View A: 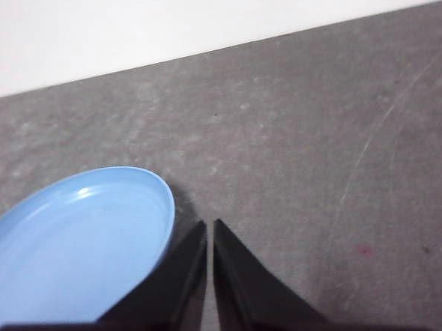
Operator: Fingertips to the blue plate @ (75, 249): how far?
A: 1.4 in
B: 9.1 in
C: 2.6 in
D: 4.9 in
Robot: B
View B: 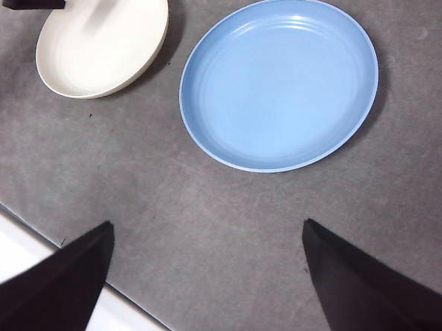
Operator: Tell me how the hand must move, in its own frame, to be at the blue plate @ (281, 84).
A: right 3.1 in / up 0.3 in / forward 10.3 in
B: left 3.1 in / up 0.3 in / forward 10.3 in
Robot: A
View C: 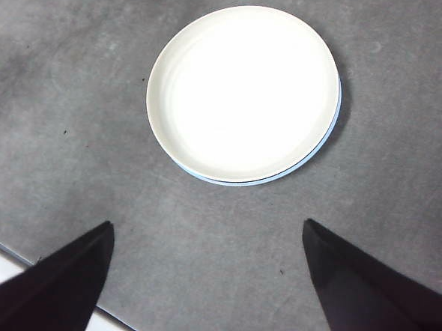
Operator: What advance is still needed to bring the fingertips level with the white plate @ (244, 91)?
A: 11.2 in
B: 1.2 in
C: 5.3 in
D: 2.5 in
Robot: A
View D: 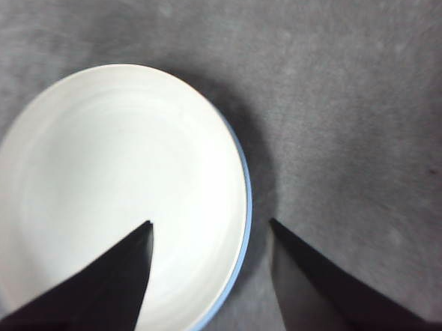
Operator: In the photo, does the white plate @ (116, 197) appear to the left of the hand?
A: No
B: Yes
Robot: B
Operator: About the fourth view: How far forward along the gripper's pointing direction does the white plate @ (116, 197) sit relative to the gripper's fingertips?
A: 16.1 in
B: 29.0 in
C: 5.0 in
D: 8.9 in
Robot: C
